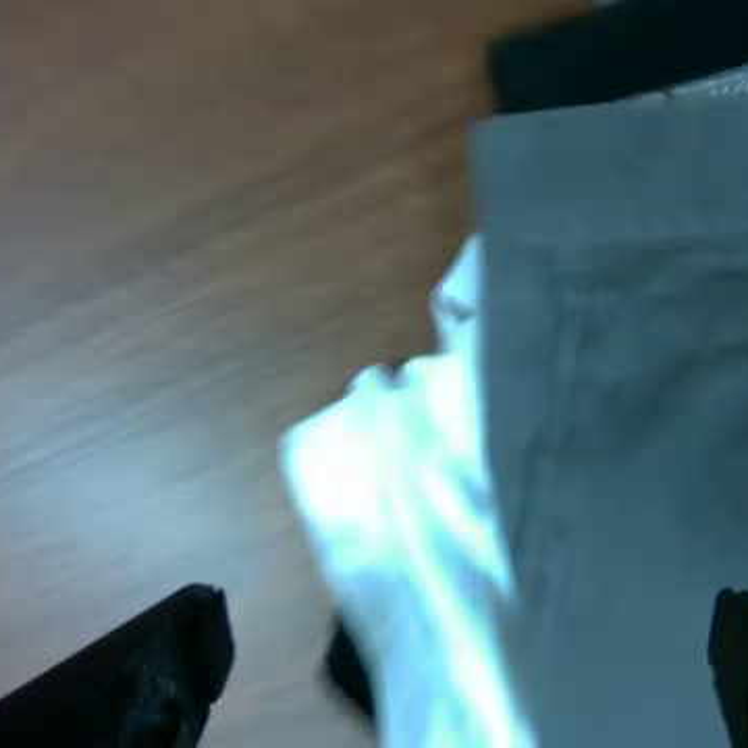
The waistband at x=726, y=109 is located fourteen centimetres from the end effector's fingertips.
